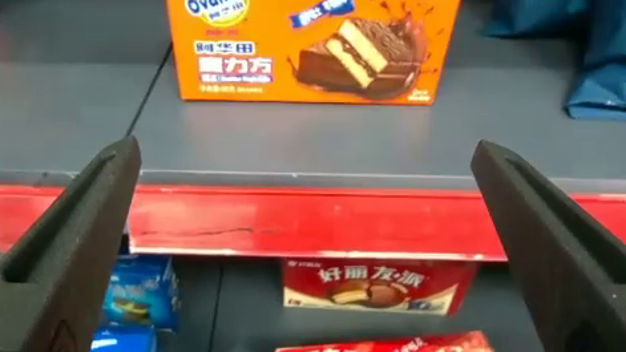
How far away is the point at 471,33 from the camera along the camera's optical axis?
0.422 meters

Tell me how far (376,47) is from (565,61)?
0.192 metres

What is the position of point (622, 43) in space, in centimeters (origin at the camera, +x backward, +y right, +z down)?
(-30.3, 20.5, -8.9)

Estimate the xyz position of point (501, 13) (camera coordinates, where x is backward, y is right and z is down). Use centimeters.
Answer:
(-42.6, 18.0, -15.5)

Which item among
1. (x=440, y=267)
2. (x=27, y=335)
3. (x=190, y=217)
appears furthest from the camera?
(x=440, y=267)

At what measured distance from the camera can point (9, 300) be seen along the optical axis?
67 millimetres

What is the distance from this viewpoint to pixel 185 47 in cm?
27.5

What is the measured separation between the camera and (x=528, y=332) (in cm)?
64.6

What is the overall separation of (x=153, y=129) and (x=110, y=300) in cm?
37.9

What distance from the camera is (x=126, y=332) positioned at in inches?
18.58

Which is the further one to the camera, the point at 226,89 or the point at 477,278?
the point at 477,278

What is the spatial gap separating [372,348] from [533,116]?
31.5 centimetres

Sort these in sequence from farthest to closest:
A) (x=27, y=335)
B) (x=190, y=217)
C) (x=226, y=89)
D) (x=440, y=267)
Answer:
(x=440, y=267)
(x=226, y=89)
(x=190, y=217)
(x=27, y=335)

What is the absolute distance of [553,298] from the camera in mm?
92

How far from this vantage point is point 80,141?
26.5 cm

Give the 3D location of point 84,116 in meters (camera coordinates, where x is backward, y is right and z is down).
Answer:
(-0.286, -0.157, -0.041)

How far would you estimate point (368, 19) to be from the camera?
0.924 ft

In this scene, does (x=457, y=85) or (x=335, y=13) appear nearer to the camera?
(x=335, y=13)

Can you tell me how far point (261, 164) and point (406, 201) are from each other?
85 mm

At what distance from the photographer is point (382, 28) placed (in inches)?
11.30

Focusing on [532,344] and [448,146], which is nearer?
[448,146]

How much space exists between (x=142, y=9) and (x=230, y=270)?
417mm

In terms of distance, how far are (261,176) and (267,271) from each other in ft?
1.552
